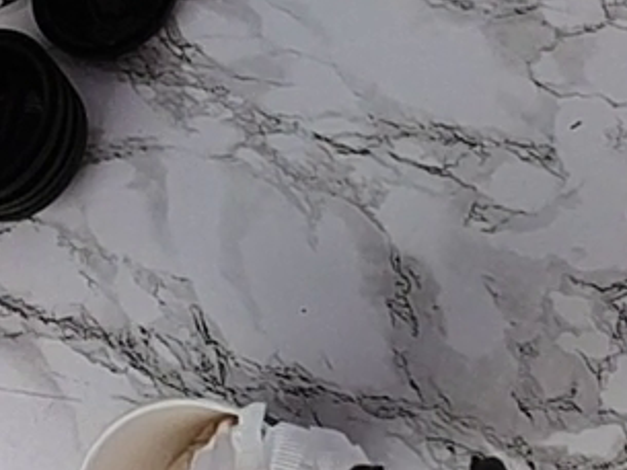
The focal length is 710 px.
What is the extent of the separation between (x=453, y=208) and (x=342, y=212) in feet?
0.183

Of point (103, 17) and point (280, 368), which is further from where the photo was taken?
point (103, 17)

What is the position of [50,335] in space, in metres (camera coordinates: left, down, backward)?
(0.141, 0.056, -0.362)

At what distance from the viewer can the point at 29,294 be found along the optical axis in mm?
367

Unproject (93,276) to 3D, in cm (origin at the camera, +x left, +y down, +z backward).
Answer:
(11.6, 2.3, -36.5)

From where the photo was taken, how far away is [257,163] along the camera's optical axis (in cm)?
36.6

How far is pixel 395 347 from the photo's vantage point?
34.1 cm

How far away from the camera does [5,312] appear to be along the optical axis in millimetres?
367

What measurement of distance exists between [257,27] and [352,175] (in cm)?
10.1

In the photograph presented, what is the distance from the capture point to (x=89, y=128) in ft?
1.251

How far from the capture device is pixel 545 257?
1.118ft

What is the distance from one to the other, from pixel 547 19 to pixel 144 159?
23.4 centimetres

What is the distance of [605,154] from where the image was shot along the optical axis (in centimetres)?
34.6

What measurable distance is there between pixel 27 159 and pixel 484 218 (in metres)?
0.224

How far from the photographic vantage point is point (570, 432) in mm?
324

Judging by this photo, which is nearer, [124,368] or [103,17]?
[124,368]

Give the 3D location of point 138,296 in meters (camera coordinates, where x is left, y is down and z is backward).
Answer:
(0.090, 0.033, -0.361)

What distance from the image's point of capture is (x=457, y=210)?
0.350m

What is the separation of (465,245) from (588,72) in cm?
11.8

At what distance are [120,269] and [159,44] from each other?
127 mm
